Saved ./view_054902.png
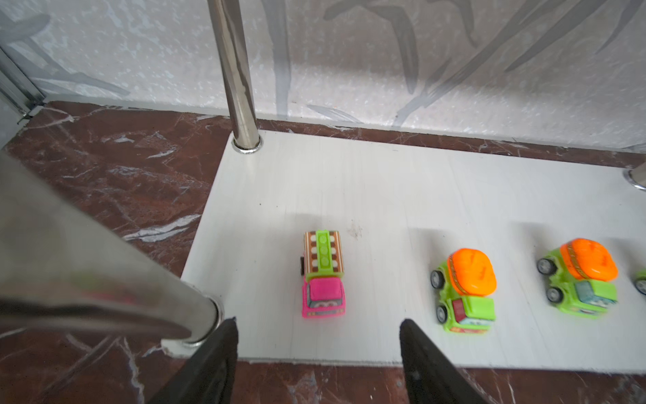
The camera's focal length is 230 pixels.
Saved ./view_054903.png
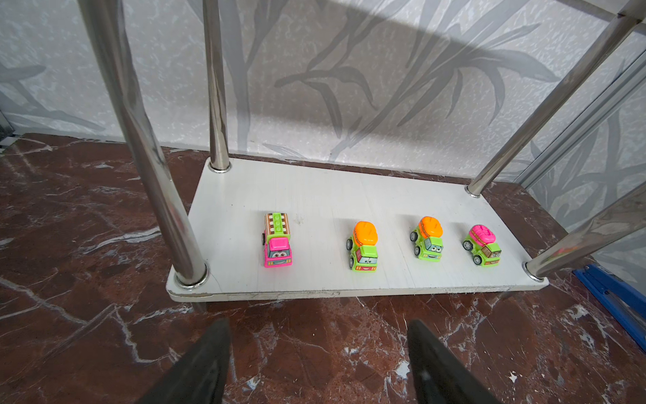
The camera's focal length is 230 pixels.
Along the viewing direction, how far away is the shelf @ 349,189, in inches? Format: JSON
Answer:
{"estimate_in": 14.6}
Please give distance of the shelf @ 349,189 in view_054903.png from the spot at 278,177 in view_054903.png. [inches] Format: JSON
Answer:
{"estimate_in": 4.4}
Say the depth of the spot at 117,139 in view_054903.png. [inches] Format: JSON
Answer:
{"estimate_in": 16.4}
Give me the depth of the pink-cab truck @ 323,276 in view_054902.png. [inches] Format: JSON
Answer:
{"estimate_in": 5.8}
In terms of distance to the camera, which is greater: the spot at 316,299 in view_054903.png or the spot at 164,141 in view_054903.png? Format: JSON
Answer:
{"estimate": "spot at 164,141 in view_054903.png"}
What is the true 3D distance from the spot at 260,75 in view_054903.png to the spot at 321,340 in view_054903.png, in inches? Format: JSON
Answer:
{"estimate_in": 15.9}
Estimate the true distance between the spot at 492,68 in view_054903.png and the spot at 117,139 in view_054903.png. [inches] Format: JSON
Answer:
{"estimate_in": 29.0}
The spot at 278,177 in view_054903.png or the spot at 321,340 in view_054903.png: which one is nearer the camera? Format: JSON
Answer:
{"estimate": "spot at 321,340 in view_054903.png"}
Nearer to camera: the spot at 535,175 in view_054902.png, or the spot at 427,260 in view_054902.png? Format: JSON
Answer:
{"estimate": "spot at 427,260 in view_054902.png"}
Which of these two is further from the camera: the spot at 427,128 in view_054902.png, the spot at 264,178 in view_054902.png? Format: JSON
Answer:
{"estimate": "spot at 427,128 in view_054902.png"}
